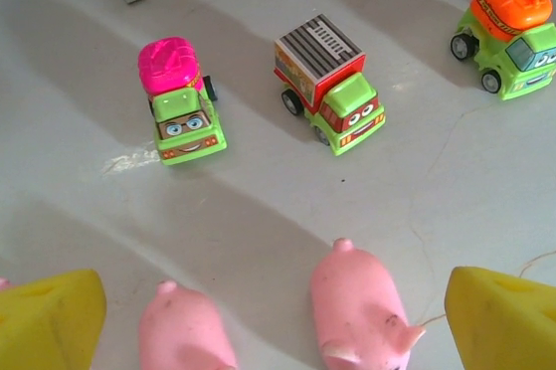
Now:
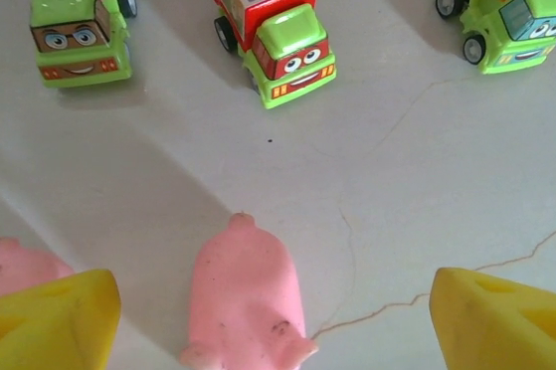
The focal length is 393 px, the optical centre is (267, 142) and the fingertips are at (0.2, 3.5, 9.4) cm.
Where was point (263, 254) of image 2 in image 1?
[366, 266]
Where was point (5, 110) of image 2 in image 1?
[132, 188]
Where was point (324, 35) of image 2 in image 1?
[375, 93]
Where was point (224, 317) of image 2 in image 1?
[348, 317]
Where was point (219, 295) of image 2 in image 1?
[340, 302]
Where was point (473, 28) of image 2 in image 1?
[487, 65]
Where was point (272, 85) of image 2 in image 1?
[340, 137]
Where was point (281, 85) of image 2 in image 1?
[347, 135]
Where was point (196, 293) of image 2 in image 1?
[320, 304]
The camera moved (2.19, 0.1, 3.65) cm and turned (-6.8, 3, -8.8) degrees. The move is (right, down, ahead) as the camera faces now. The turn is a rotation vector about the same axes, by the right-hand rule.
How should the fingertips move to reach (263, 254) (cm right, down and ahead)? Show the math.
In image 1: (366, 266)
Lens distortion: small
With the camera's turn undone = (366, 266) rotated by (6.8, -3, 8.8) degrees = (326, 227)
Disparity in x = 326 - 263 = 63 px
Pixels from centre = 326 - 267 = 59 px
Depth = (focal length * move right - pixels from centre * move ahead) / disparity = (393 * 2.19 - 59 * 3.65) / 63 = (860.67 - 215.35) / 63 = 645.32 / 63 = 10.2 cm
Right of the camera = (x - centre x) * depth / focal length = (263 - 267) * 10.2 / 393 = -0.1 cm
Down from the camera = (y - centre y) * depth / focal length = (254 - 142) * 10.2 / 393 = 2.9 cm
From the fingertips = (right, down, depth) - fingertips = (-0.1, 2.9, 10.2) - (0.2, 3.5, 9.4) = (-0.3, -0.6, 0.8) cm
Would closing now pinch that exact spot? maybe
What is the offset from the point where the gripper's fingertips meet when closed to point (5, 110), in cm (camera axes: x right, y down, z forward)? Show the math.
In image 1: (132, 188)
Lens distortion: small
With the camera's turn undone = (132, 188) rotated by (6.8, -3, 8.8) degrees = (107, 119)
Disparity in x = 107 - 5 = 102 px
Pixels from centre = 107 - 267 = -160 px
Depth = (focal length * move right - pixels from centre * move ahead) / disparity = (393 * 2.19 - (-160) * 3.65) / 102 = (860.67 - (-584)) / 102 = 1444.67 / 102 = 14.2 cm
Right of the camera = (x - centre x) * depth / focal length = (5 - 267) * 14.2 / 393 = -9.5 cm
Down from the camera = (y - centre y) * depth / focal length = (110 - 142) * 14.2 / 393 = -1.2 cm
From the fingertips = (right, down, depth) - fingertips = (-9.5, -1.2, 14.2) - (0.2, 3.5, 9.4) = (-9.7, -4.7, 4.8) cm
Would closing now pinch that exact spot? no
